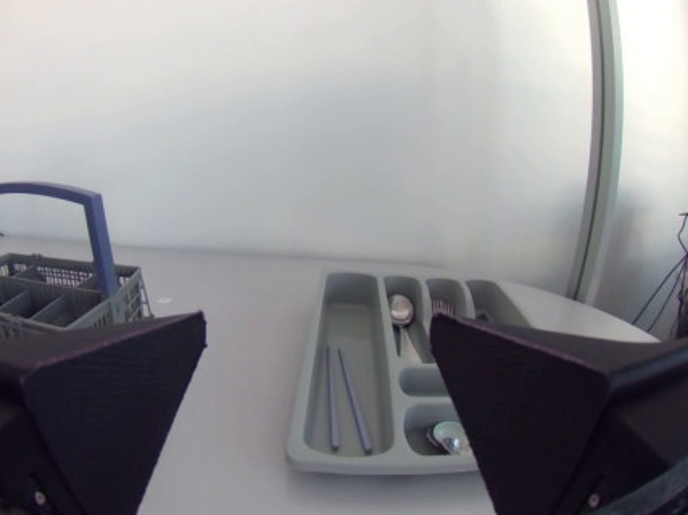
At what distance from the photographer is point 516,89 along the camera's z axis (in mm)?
736

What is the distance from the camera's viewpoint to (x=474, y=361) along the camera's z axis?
3.52 inches

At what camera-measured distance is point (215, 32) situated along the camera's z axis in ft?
2.150

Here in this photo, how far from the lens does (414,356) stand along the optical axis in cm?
43.6

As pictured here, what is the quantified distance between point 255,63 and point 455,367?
76.7 centimetres

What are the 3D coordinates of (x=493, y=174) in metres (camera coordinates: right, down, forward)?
(0.354, -0.188, 0.795)

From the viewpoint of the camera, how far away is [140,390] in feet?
0.237

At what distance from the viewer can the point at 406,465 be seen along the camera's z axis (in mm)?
238

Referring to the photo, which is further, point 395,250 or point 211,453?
point 395,250

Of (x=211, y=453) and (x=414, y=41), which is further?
(x=414, y=41)

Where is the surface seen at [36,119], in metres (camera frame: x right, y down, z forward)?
(-0.812, -0.348, 0.662)

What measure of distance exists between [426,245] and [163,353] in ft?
2.593

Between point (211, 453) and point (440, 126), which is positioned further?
point (440, 126)

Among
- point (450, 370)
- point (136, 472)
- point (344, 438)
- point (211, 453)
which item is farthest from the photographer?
point (344, 438)

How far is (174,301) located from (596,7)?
0.952 metres

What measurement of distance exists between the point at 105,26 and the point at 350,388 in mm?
935

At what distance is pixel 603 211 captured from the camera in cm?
57.3

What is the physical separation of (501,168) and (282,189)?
1.676 feet

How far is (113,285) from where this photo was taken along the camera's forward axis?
0.273m

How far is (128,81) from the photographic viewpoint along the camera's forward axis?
26.29 inches

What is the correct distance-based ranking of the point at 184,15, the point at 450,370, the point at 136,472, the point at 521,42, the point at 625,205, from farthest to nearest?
1. the point at 625,205
2. the point at 521,42
3. the point at 184,15
4. the point at 450,370
5. the point at 136,472

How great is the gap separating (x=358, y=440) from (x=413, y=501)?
8.2 cm

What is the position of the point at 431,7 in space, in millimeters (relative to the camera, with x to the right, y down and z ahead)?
(206, -556, 668)
